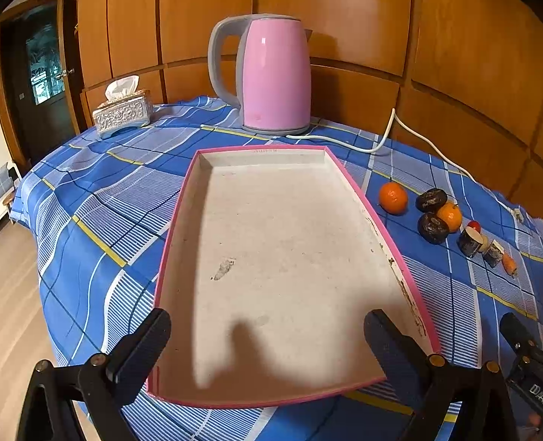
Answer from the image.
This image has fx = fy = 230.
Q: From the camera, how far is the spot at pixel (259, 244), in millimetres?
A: 213 mm
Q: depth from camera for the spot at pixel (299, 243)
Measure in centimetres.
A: 21.6 cm
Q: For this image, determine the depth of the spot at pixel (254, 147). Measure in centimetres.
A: 31.6 cm
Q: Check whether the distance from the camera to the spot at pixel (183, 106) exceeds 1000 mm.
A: no
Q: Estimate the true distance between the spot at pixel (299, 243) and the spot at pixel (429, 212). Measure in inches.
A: 7.9 in
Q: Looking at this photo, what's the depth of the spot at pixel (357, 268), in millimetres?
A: 194 mm
